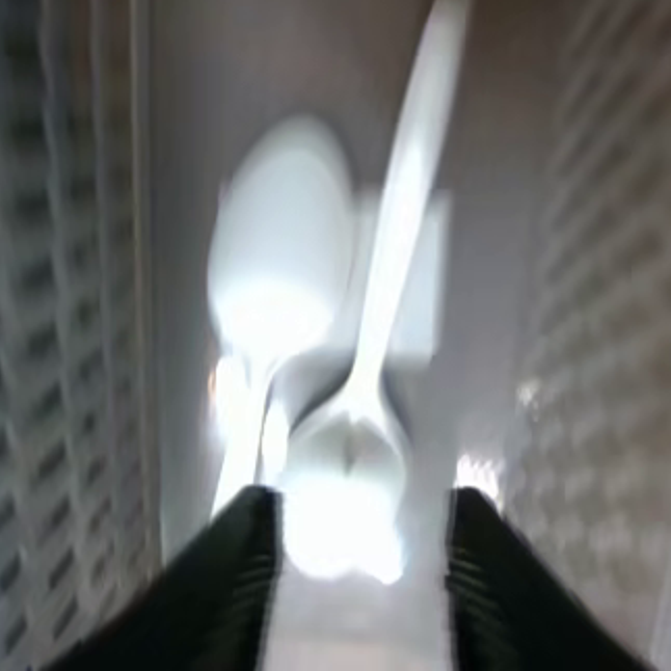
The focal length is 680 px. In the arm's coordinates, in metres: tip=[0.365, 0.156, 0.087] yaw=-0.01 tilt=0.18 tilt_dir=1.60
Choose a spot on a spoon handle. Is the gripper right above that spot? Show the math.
Spoon handle: pixel (428, 100)
Where the gripper would land: (363, 337)
Offset right in the picture: about 0.016 m
Offset up in the picture: about 0.062 m
Picture right, in the arm's axes = (cos(yaw), sin(yaw)) = (cos(-0.01), sin(-0.01)) = (1.000, -0.010)
Picture up, in the arm's axes = (-sin(yaw), cos(yaw)) = (0.010, 1.000)
Move = offset right * picture right + offset up * picture up = 0.016 * (1.000, -0.010) + 0.062 * (0.010, 1.000) = (0.017, 0.062) m
New position = tip + move = (0.365, 0.156) + (0.017, 0.062) = (0.382, 0.218) m
Length of the move = sqrt(0.017^2 + 0.062^2) = 0.064 m
Lined up (within 0.02 m)? 0.064 >= 0.02, so no
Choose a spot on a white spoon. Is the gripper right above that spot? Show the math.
White spoon: pixel (350, 441)
Where the gripper would land: (363, 337)
Offset right in the picture: about -0.004 m
Offset up in the picture: about -0.031 m
Picture right, in the arm's axes = (cos(yaw), sin(yaw)) = (cos(-0.01), sin(-0.01)) = (1.000, -0.010)
Picture up, in the arm's axes = (-sin(yaw), cos(yaw)) = (0.010, 1.000)
Move = offset right * picture right + offset up * picture up = -0.004 * (1.000, -0.010) + (-0.031) * (0.010, 1.000) = (-0.004, -0.031) m
New position = tip + move = (0.365, 0.156) + (-0.004, -0.031) = (0.361, 0.125) m
Length of the move = sqrt((-0.004)^2 + (-0.031)^2) = 0.031 m
Lined up (within 0.02 m)? 0.031 >= 0.02, so no
